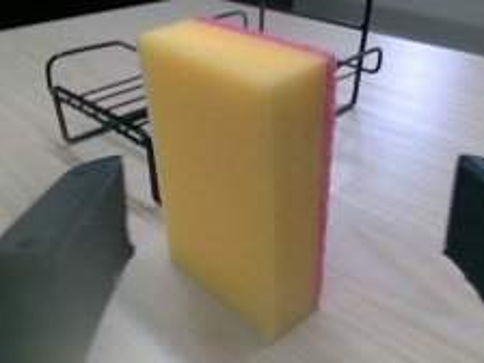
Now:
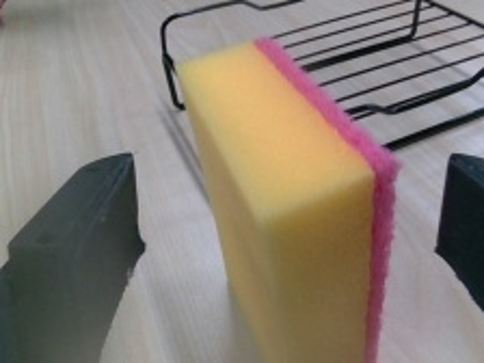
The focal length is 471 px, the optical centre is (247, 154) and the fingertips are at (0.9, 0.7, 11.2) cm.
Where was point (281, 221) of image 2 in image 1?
[278, 91]
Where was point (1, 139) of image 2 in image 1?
out of view
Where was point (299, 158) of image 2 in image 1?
[275, 58]
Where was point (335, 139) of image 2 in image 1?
[292, 50]
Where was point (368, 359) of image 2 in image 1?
[319, 257]
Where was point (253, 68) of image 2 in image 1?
[207, 29]
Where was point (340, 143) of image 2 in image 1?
[296, 51]
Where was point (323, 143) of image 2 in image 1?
[285, 51]
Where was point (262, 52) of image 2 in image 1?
[207, 23]
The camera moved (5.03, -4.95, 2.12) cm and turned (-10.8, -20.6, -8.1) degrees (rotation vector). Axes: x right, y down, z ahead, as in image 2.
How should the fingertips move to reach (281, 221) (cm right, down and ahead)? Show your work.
Same point in image 1: (278, 91)
Lens distortion: small
With the camera's turn undone = (278, 91) rotated by (10.8, 20.6, 8.1) degrees = (484, 4)
Shift in y = 4 - 221 = -217 px
Pixels from centre = 4 - 154 = -150 px
Depth = (focal length × move down - pixels from centre × move ahead) / shift = (471 × (-4.95) - (-150) × 2.12) / (-217) = (-2331.45 - (-318)) / (-217) = -2013.45 / (-217) = 9.3 cm
Right of the camera = (x - centre x) × depth / focal length = (281 - 247) × 9.3 / 471 = 0.7 cm
Down from the camera = (y - centre y) × depth / focal length = (221 - 154) × 9.3 / 471 = 1.3 cm
Offset = (right, down, depth) - fingertips = (0.7, 1.3, 9.3) - (0.9, 0.7, 11.2) = (-0.2, 0.6, -1.9) cm
If I closed now, would that point be between the fingertips? yes
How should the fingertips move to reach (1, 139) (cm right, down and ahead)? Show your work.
Same point in image 1: out of view, so can't triangulate
Depth ≈ 31.3 cm
Right of the camera ≈ -16.5 cm
Down from the camera ≈ -1.0 cm
Offset = (right, down, depth) - fingertips = (-16.5, -1.0, 31.3) - (0.9, 0.7, 11.2) = (-17.4, -1.7, 20.1) cm
If I closed now, would that point be between the fingertips? no
